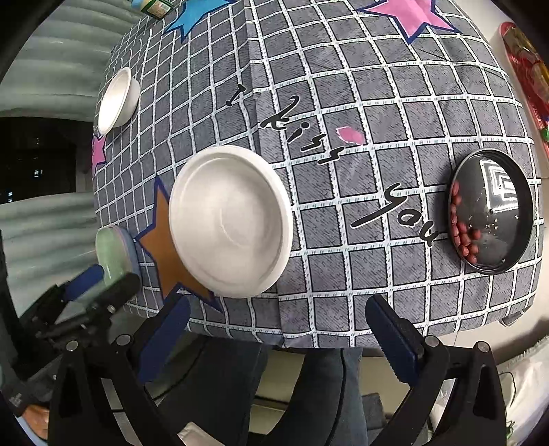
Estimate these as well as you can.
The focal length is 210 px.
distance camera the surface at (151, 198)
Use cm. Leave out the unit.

26

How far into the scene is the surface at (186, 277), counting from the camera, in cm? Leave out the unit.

26

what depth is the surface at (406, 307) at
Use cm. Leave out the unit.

16

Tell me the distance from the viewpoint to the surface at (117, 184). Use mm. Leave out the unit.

297

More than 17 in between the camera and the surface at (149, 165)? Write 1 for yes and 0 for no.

0

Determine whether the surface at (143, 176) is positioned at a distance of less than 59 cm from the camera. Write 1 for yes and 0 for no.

1

